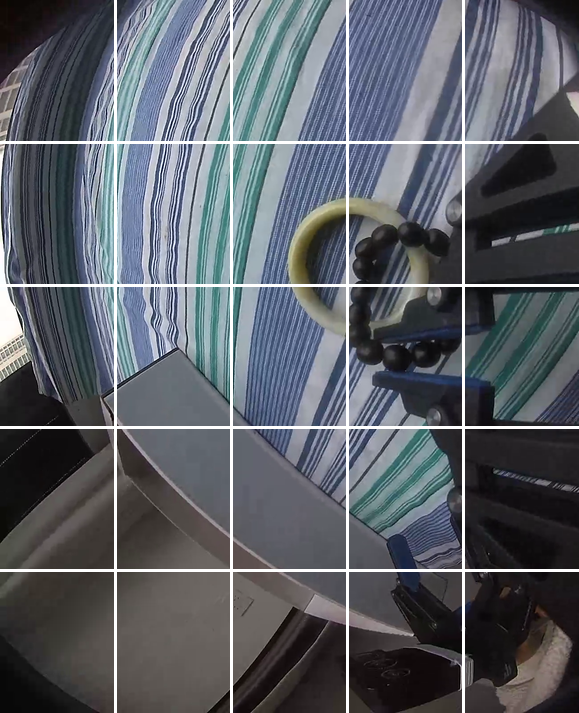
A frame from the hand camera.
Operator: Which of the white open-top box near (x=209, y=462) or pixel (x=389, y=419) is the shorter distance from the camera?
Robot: Pixel (x=389, y=419) is closest.
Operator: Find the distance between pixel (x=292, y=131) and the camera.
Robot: It's about 11.7 cm away.
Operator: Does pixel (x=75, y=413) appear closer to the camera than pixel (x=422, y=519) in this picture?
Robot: No
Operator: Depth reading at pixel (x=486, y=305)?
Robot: It's 6.2 cm away.
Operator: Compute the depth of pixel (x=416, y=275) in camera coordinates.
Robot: I'd say 12.4 cm.
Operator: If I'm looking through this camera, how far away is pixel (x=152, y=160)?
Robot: 16.6 cm from the camera.
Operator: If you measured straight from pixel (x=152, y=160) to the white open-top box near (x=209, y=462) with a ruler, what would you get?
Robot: Just about 28.0 cm.
